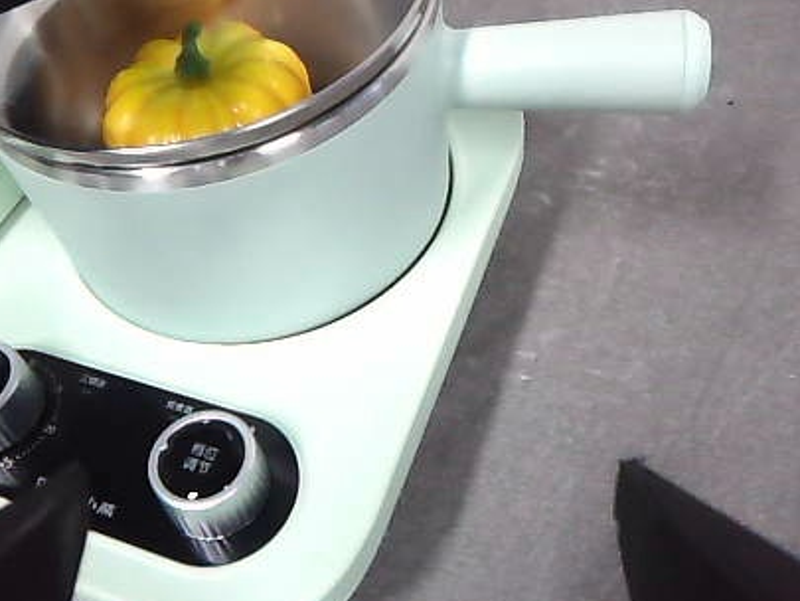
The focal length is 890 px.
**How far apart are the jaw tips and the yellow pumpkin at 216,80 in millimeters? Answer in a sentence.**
The yellow pumpkin at 216,80 sits 218 mm from the gripper's fingertips.

